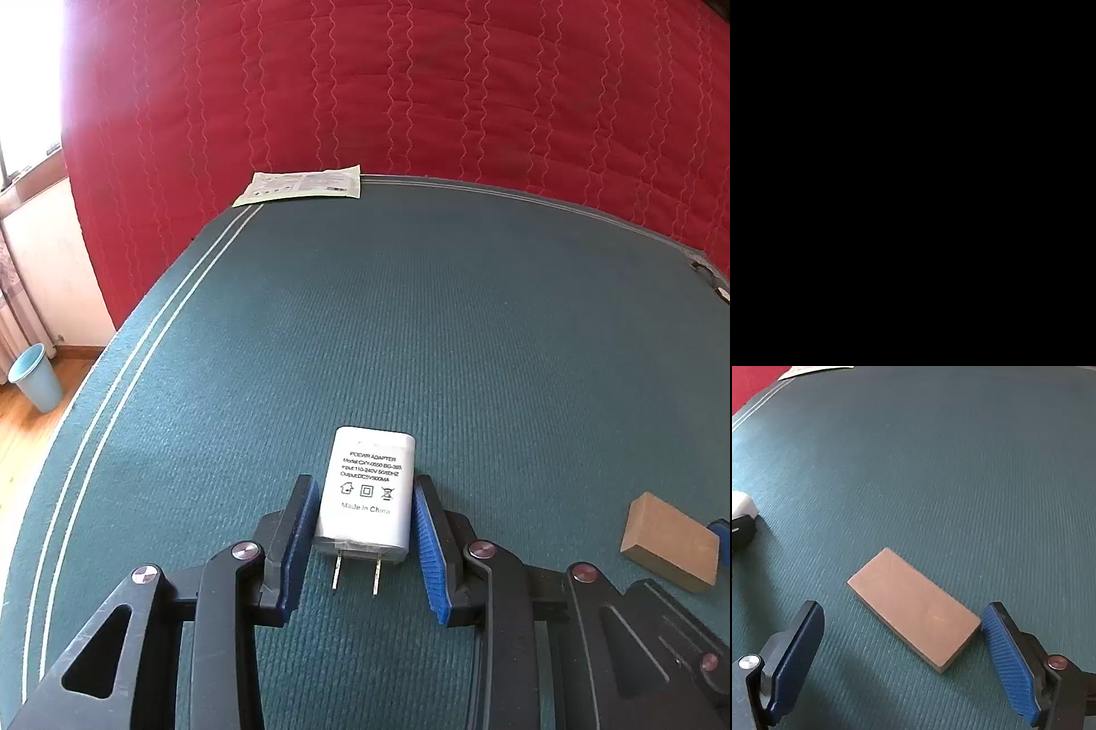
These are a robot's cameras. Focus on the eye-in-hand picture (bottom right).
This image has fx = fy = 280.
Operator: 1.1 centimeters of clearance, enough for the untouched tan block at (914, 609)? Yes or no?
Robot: No
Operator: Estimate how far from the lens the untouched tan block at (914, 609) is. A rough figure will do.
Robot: 12 centimeters
